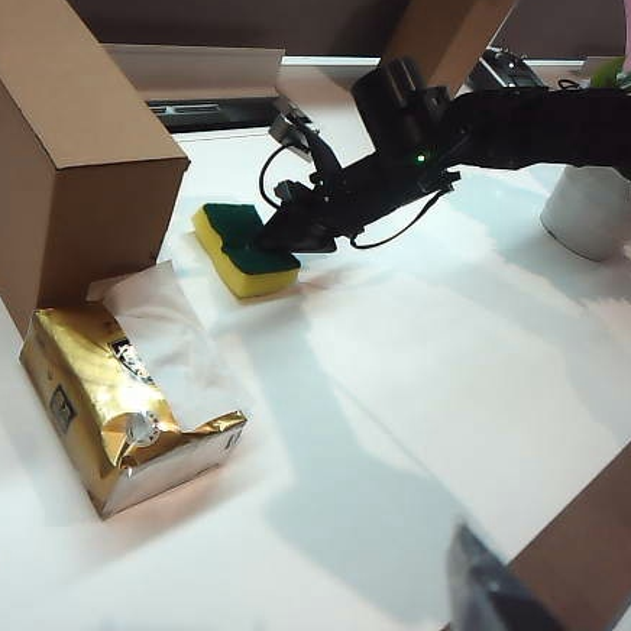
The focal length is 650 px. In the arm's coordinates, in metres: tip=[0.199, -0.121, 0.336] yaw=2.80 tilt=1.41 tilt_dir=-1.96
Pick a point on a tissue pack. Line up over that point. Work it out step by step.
Tissue pack: pixel (128, 446)
Spot straight below the gripper: below the image
Gap right in the image: about -0.009 m
Gap up in the image: about 0.199 m
Image right, in the arm's axes = (cos(yaw), sin(yaw)) = (cos(2.80), sin(2.80)) = (-0.942, 0.335)
Image up, in the arm's axes = (-sin(yaw), cos(yaw)) = (-0.335, -0.942)
Move = gap right * image right + gap up * image up = -0.009 * (-0.942, 0.335) + 0.199 * (-0.335, -0.942) = (-0.058, -0.190) m
Target = tip + move = (0.199, -0.121) + (-0.058, -0.190) = (0.141, -0.311) m
Distance to move = sqrt((-0.058)^2 + (-0.190)^2) = 0.199 m
Lined up before the move (within 0.02 m)? 0.199 >= 0.02, so no
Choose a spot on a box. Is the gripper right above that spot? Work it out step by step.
Box: pixel (57, 167)
Spot straight below the gripper: below the image
Gap right in the image: about -0.088 m
Gap up in the image: about 0.284 m
Image right, in the arm's axes = (cos(yaw), sin(yaw)) = (cos(2.80), sin(2.80)) = (-0.942, 0.335)
Image up, in the arm's axes = (-sin(yaw), cos(yaw)) = (-0.335, -0.942)
Move = gap right * image right + gap up * image up = -0.088 * (-0.942, 0.335) + 0.284 * (-0.335, -0.942) = (-0.012, -0.297) m
Target = tip + move = (0.199, -0.121) + (-0.012, -0.297) = (0.187, -0.418) m
Distance to move = sqrt((-0.012)^2 + (-0.297)^2) = 0.297 m
Lined up (within 0.02 m)? 0.297 >= 0.02, so no
